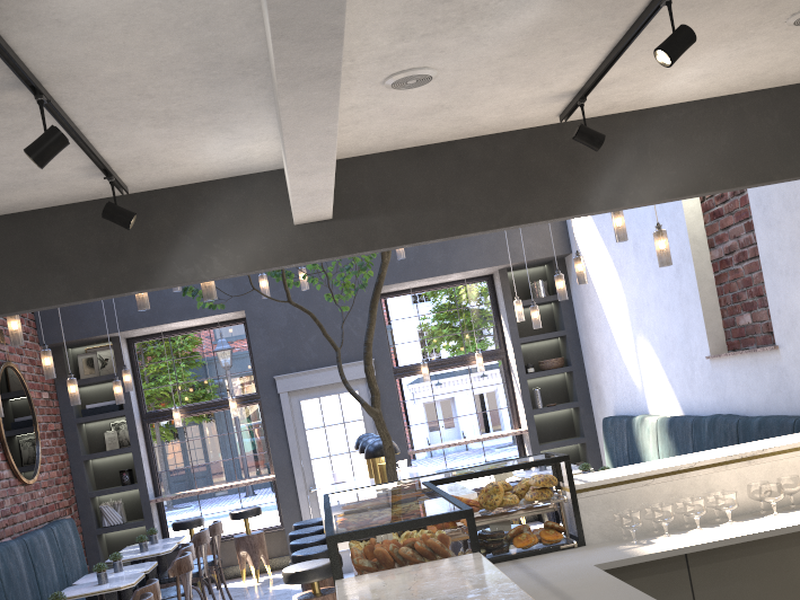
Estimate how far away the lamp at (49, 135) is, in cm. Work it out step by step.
Edge pixels: (37, 97), (66, 146)
True span ≈ 19.6 cm
Apparent span = sqrt((66 - 37)^2 + (146 - 97)^2) = 57 px
Focal length ≈ 1000 px
Distance from the camera = focal length * true span / apparent span = 1000 * 19.6 / 57 = 343.9 cm
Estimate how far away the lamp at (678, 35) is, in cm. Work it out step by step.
Edge pixels: (671, 0), (657, 62)
True span ≈ 22.9 cm
Apparent span = sqrt((671 - 657)^2 + (62 - 0)^2) = 64 px
Distance from the camera = focal length * true span / apparent span = 1000 * 22.9 / 64 = 357.8 cm
